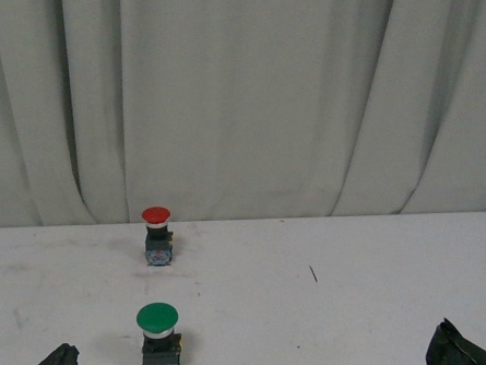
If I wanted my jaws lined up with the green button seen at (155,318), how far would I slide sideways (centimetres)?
5.1 centimetres left
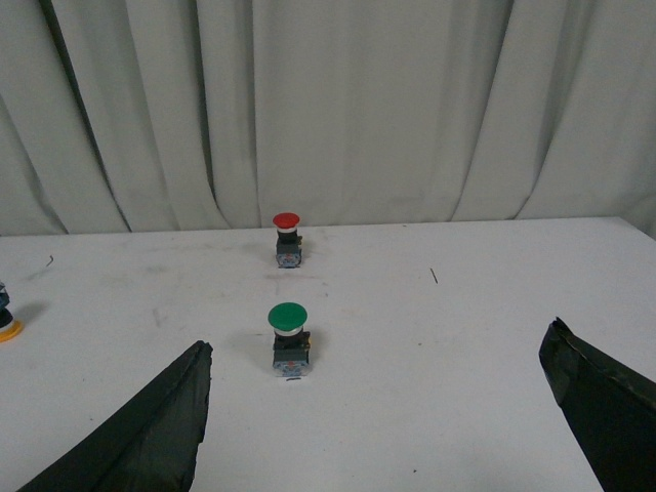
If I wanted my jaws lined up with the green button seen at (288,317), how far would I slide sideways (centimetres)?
4.8 centimetres left
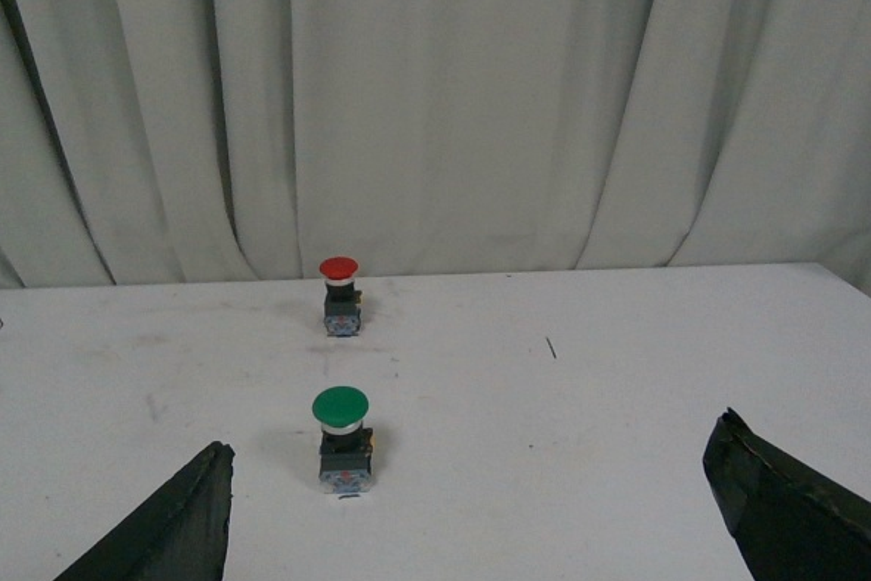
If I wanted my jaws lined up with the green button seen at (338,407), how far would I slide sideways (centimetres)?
5.1 centimetres left
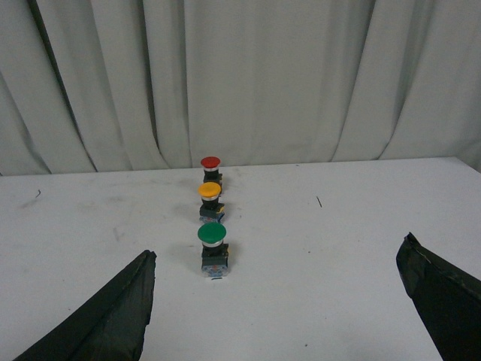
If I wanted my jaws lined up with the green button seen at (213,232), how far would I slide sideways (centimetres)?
4.6 centimetres left
